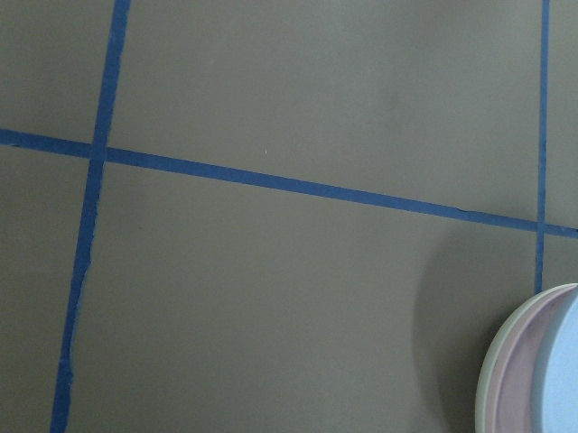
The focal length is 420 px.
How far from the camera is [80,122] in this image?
277mm

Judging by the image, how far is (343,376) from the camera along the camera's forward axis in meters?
0.329

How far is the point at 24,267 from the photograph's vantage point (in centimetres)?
26.2

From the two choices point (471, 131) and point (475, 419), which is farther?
point (471, 131)

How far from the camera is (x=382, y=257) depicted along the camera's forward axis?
34.7 cm

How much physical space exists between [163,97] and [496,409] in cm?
35.0

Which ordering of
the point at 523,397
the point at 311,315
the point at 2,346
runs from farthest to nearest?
the point at 523,397 → the point at 311,315 → the point at 2,346

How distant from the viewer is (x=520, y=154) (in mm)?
405

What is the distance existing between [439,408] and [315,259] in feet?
0.560

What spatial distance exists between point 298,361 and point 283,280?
6.2 centimetres

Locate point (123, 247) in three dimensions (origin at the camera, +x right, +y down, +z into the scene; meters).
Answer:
(-0.111, 0.019, 0.281)

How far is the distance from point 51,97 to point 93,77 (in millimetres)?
30

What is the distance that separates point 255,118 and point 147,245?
12.2 centimetres

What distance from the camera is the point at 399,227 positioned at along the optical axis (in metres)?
0.354

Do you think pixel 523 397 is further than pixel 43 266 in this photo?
Yes

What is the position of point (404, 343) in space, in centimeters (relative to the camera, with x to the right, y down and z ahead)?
(9.5, 10.3, 34.9)

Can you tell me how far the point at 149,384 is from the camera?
28.2 centimetres

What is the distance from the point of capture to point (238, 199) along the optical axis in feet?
1.016

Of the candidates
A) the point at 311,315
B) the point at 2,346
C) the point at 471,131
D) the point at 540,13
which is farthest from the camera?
the point at 540,13

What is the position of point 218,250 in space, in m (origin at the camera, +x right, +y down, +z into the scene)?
(-0.051, 0.023, 0.302)

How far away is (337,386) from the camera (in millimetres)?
327

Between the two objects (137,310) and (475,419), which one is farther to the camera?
(475,419)

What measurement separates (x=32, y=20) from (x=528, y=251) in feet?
1.465
